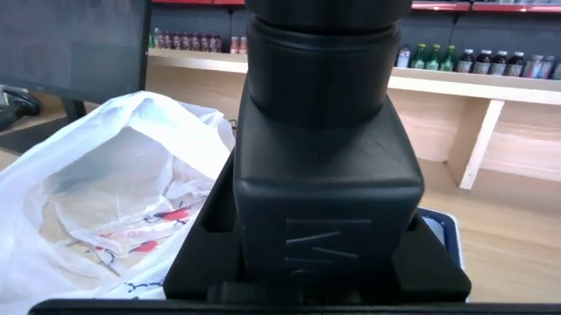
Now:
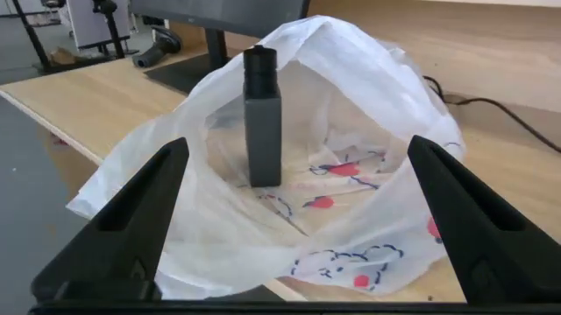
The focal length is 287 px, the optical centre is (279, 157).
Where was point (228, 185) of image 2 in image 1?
[54, 245]
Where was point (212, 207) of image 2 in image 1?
[26, 269]
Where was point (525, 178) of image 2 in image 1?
hidden
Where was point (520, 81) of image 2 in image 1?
hidden
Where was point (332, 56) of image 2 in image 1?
[155, 123]
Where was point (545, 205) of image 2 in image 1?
hidden
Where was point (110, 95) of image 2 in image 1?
out of view
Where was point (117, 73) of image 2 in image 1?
out of view
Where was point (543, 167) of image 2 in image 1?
hidden
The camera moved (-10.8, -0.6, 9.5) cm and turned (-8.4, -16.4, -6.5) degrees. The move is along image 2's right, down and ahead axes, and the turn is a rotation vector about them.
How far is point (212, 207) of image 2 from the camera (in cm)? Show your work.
Same point in image 1: (26, 269)
Lens distortion: small
Corrected for the turn = (26, 269) rotated by (8.4, 16.4, 6.5) degrees = (144, 189)
Parallax in x = 144 - 212 = -68 px
Pixels from centre = 144 - 279 = -135 px
Depth = (focal length * move right - pixels from centre * move ahead) / parallax = (287 * (-10.8) - (-135) * 9.5) / (-68) = (-3099.6 - (-1282.5)) / (-68) = -1817.1 / (-68) = 26.7 cm
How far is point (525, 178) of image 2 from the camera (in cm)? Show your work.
Same point in image 1: hidden, so can't triangulate
Depth by eye: about 33.0 cm
